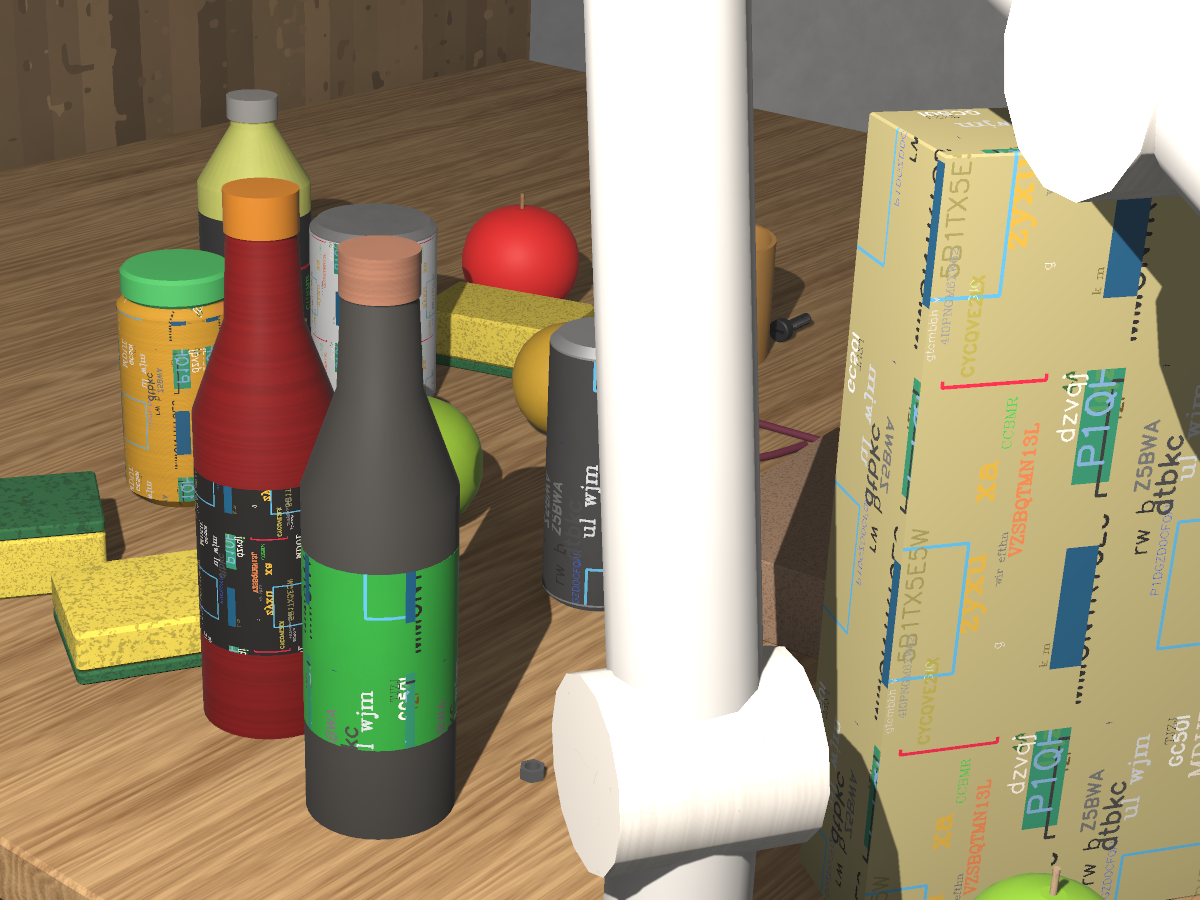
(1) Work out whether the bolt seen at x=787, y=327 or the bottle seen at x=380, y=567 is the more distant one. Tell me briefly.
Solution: The bolt, I'd say.
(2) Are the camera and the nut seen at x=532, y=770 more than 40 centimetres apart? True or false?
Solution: true
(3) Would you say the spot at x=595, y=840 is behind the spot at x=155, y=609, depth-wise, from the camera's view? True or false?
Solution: false
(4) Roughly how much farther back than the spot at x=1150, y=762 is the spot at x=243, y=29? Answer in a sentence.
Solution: The spot at x=243, y=29 is 105.8 centimetres farther back.
